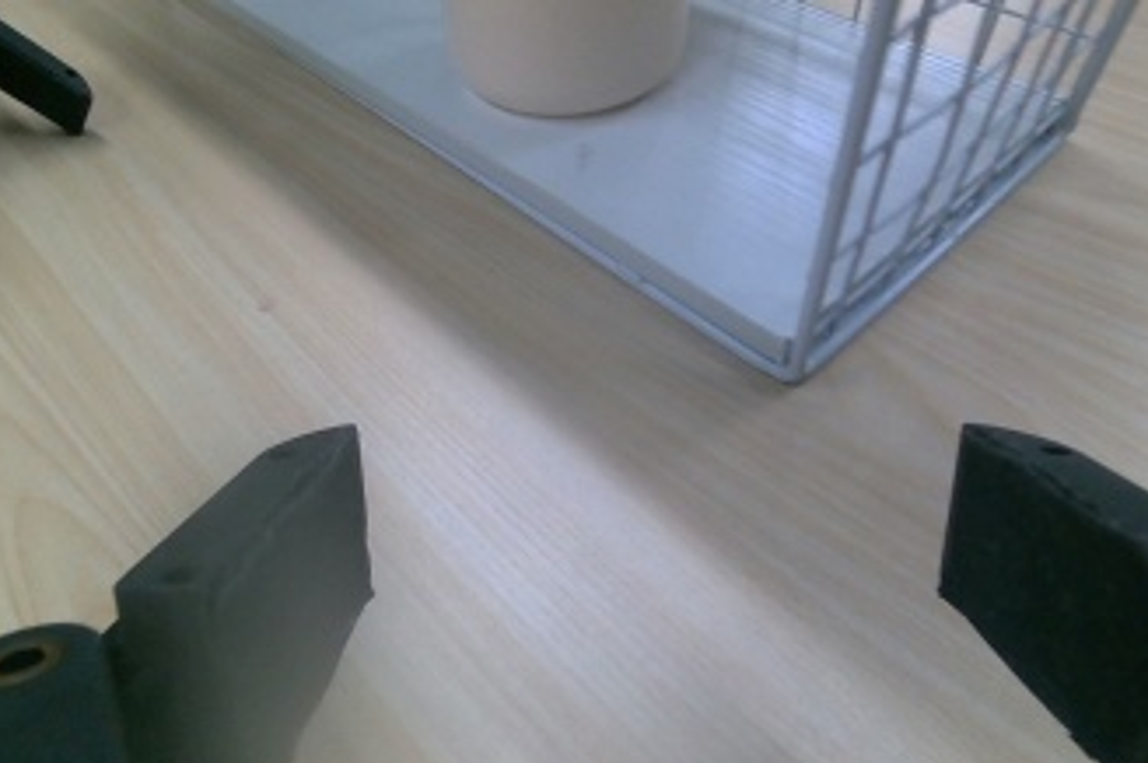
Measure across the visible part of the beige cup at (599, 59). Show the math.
Real size ≈ 7.7 cm
Endpoints: (456, 59), (680, 59)
Size in the image = 680 − 456 = 224 px
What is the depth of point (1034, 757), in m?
0.145
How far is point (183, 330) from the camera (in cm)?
23.0
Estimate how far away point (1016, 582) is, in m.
0.087
